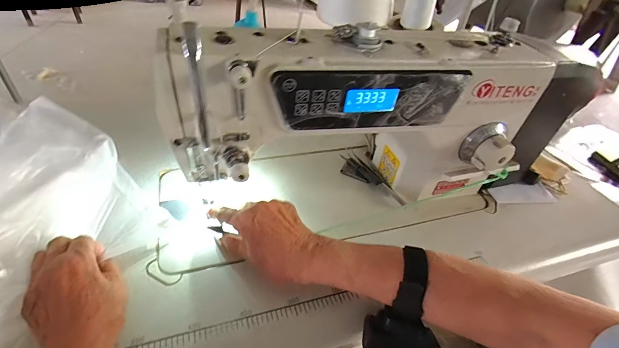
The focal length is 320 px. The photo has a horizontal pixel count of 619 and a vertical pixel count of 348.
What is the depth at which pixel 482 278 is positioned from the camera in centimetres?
28.0

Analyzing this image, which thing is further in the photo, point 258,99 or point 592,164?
point 592,164

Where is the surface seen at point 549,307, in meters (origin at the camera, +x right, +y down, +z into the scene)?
(0.193, 0.107, 0.254)

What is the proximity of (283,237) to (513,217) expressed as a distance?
348 millimetres

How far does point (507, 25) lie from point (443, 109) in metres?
0.11

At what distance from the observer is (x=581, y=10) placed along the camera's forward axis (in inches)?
39.81

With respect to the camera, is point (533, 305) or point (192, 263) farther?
point (192, 263)

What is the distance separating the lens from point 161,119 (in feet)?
0.92

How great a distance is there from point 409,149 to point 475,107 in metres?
0.09

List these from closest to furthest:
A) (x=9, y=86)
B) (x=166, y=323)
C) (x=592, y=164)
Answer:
1. (x=166, y=323)
2. (x=592, y=164)
3. (x=9, y=86)

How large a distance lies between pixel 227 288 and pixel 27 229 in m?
0.19

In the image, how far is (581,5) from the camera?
1.01 metres

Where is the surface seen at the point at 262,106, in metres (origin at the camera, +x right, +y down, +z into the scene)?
(-0.044, -0.063, 0.294)

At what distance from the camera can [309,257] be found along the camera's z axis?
31.3 cm

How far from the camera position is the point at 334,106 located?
309mm

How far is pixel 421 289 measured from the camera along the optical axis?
0.916 feet

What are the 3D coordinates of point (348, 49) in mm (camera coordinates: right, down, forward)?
(38, -120, 304)

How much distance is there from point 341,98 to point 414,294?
193 mm

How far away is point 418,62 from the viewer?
12.33 inches

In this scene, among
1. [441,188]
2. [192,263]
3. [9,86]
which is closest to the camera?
[192,263]

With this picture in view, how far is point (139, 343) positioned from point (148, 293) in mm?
49

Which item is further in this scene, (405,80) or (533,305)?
(405,80)

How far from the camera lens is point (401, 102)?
1.079 feet
